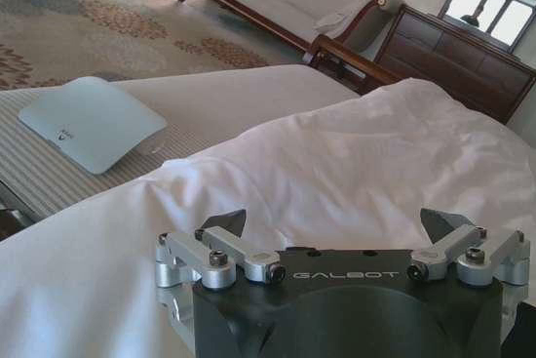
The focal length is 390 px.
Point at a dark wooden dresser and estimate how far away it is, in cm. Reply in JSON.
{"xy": [427, 48], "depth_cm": 292.5}
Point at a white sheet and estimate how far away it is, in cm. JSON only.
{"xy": [338, 177], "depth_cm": 51.5}
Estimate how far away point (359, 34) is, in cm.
299.8
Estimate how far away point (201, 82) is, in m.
1.073
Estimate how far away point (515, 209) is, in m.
0.730
